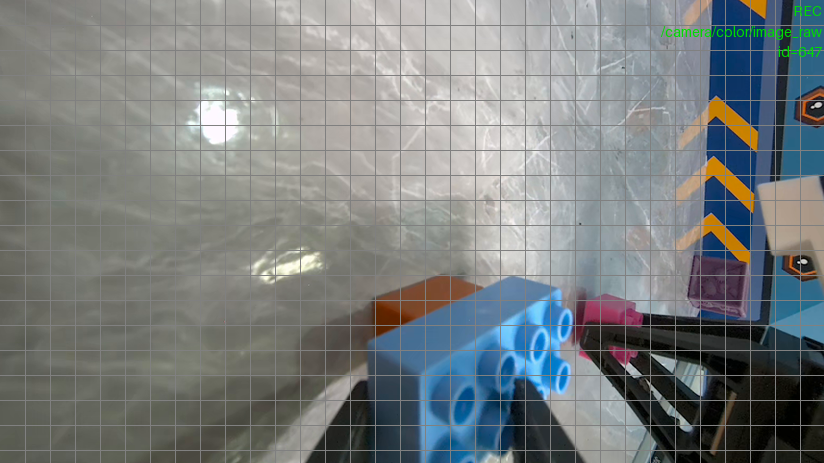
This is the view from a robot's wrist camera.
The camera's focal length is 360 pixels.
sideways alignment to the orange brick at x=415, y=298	9 millimetres left.
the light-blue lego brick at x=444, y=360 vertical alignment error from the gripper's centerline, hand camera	23 millimetres up.
